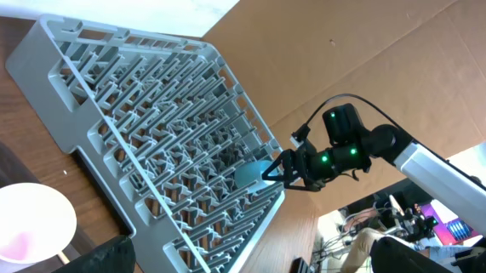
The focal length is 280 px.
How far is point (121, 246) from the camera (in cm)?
8.7
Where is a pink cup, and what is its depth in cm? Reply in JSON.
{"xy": [27, 211], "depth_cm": 27.9}
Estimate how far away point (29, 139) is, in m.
0.370
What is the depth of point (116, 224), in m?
0.408
